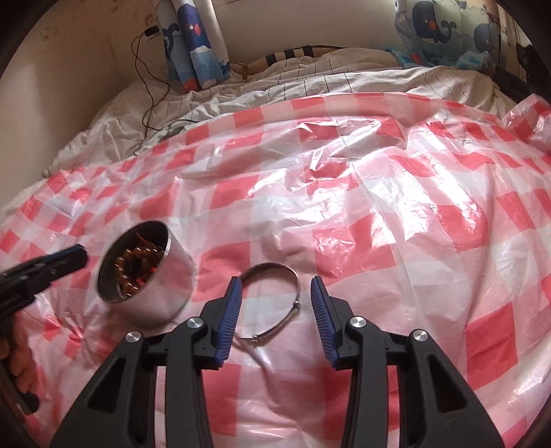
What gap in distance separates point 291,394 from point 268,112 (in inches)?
15.76

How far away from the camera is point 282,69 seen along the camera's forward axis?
0.562m

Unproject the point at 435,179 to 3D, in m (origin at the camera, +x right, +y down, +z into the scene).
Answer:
(0.175, -0.057, 0.179)

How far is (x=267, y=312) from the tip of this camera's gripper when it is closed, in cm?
2.9

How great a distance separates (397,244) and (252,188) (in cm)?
16.9

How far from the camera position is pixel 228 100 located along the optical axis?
0.540 m

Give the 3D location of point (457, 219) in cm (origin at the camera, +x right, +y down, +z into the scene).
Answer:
(15.6, -1.1, 13.3)

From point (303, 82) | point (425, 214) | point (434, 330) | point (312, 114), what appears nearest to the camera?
point (434, 330)

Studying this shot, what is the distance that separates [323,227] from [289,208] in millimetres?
45

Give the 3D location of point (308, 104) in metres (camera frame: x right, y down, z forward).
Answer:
(0.057, -0.222, 0.322)

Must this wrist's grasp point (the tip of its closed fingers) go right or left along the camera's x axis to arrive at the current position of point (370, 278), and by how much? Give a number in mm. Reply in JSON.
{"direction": "right", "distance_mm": 60}

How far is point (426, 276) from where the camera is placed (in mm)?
113

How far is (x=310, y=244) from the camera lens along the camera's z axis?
167 mm

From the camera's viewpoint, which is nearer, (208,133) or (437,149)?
(437,149)

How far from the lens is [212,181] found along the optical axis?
26.9 cm

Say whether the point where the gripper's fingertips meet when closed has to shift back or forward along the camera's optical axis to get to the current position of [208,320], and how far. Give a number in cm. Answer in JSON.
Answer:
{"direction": "back", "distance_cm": 4.7}

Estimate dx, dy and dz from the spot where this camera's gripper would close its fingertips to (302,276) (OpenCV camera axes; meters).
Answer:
(0.018, -0.004, 0.024)

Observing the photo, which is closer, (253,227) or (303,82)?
(253,227)

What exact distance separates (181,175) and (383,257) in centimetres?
27.5

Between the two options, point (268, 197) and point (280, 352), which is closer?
point (280, 352)

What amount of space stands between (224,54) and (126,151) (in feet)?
1.638

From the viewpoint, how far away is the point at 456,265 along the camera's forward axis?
4.30 inches

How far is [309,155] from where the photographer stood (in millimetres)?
265

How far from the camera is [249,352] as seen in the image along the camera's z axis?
12.4 centimetres

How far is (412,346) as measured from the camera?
0.059 metres

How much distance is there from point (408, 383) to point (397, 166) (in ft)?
0.760

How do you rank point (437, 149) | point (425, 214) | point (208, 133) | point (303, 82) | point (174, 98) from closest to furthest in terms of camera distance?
point (425, 214) → point (437, 149) → point (208, 133) → point (303, 82) → point (174, 98)
